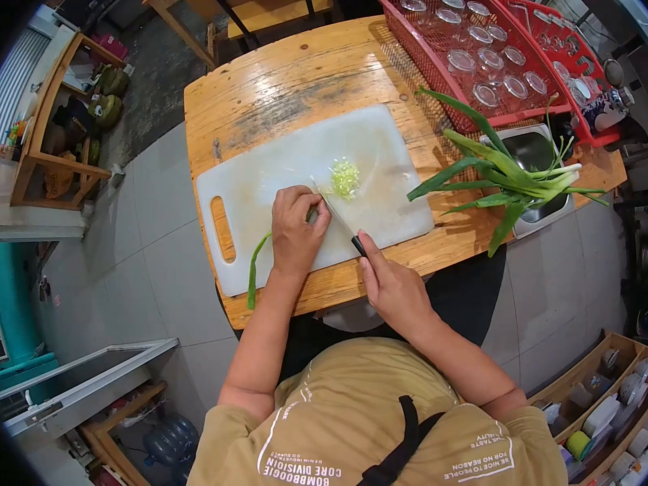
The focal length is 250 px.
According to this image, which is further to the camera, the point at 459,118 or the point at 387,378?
the point at 459,118

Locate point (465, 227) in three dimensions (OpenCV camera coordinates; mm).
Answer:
(245, -28, 383)

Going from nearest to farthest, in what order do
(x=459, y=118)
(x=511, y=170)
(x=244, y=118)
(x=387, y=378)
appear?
(x=511, y=170) < (x=387, y=378) < (x=459, y=118) < (x=244, y=118)

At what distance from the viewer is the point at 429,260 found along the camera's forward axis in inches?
15.55

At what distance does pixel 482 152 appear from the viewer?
282 mm

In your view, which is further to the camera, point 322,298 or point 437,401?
point 322,298

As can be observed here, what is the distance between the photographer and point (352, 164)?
1.311ft

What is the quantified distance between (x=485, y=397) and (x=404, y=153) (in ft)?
1.40

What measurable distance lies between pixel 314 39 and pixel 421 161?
0.38 metres

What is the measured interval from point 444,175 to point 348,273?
0.22m

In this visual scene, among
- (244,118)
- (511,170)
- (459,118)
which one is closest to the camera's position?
(511,170)

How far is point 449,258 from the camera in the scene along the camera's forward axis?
39.0 cm

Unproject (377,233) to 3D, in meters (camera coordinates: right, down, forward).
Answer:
(0.087, -0.015, 0.399)

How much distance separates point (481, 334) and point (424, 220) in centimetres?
30.1

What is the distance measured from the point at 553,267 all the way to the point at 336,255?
126.8 centimetres

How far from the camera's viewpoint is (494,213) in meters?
0.38

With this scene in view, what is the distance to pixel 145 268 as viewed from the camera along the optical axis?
1.16 meters

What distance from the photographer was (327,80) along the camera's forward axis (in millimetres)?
422

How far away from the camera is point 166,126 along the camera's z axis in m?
1.20

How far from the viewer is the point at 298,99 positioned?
43.0 cm

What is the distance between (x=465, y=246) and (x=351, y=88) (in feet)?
1.20

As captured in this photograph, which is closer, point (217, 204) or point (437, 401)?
point (437, 401)

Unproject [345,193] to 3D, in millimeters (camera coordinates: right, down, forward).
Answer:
(34, -81, 401)
